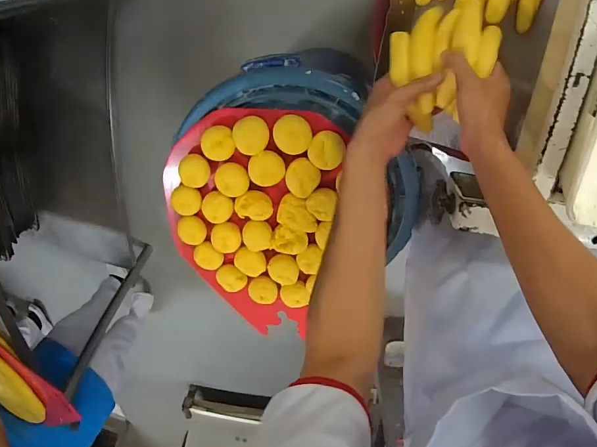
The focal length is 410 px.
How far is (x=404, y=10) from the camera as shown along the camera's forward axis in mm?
486

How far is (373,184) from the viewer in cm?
45.1

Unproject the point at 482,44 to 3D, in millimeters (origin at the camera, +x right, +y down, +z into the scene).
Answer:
(207, -210, 400)

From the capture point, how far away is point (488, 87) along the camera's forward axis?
15.43 inches

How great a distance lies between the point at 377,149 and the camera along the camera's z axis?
44.8cm

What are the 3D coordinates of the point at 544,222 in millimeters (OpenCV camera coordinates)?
(212, 3, 305)

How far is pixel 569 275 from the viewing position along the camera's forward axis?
0.277 m

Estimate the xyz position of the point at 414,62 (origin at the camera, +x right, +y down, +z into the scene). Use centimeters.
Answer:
(13.2, -19.1, 43.7)

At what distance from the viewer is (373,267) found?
17.43 inches

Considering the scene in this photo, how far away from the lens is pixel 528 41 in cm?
51.4

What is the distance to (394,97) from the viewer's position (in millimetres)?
431

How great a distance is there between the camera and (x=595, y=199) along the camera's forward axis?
0.388 metres
